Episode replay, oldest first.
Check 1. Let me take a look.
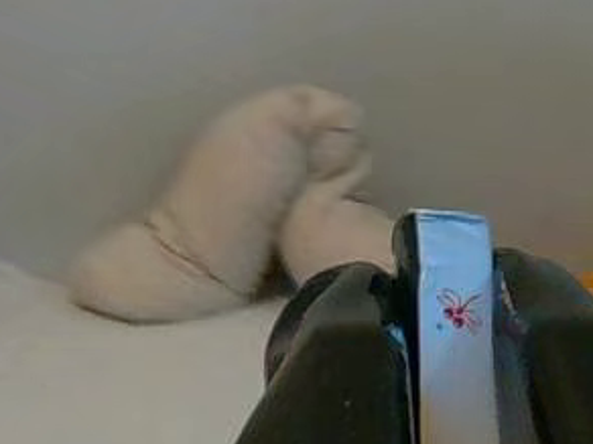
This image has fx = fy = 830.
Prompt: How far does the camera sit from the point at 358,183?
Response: 109.3 centimeters

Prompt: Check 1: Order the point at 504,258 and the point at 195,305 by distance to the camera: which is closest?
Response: the point at 504,258

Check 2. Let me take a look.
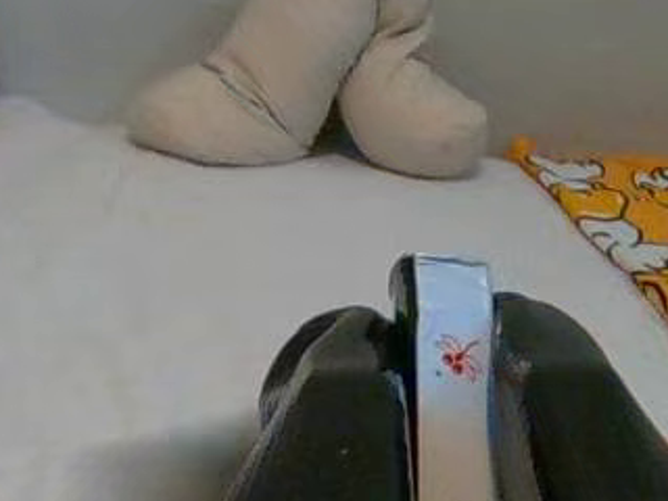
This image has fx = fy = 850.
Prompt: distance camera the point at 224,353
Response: 62.3 centimeters

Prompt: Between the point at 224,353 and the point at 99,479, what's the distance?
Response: 16.6 centimeters

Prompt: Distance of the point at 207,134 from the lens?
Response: 106.9 centimeters

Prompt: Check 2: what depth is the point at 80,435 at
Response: 51.0 centimeters

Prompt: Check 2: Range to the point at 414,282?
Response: 9.3 centimeters

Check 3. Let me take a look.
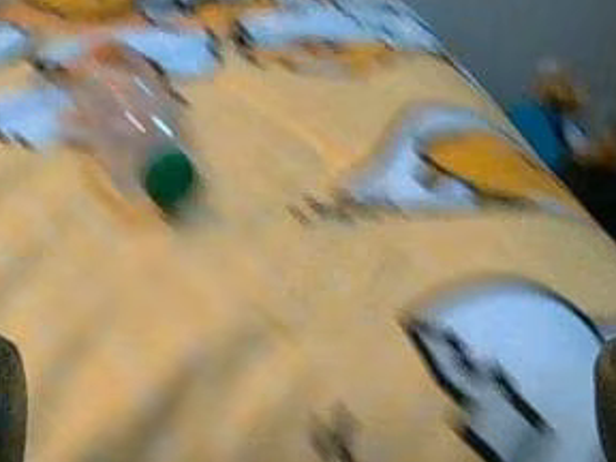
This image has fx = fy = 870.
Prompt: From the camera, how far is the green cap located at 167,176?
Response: 42.9 centimeters

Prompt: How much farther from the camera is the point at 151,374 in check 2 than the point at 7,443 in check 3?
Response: 48.9 centimeters

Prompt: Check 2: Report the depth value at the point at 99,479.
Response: 47.2 centimeters

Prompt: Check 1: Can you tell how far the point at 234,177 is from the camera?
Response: 107.1 centimeters

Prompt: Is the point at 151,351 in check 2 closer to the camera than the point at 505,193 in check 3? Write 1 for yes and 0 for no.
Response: 0

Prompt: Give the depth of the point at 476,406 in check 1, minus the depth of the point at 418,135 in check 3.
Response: -47.4 centimeters

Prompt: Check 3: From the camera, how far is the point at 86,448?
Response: 32.9 centimeters

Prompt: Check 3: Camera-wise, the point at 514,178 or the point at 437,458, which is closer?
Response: the point at 437,458

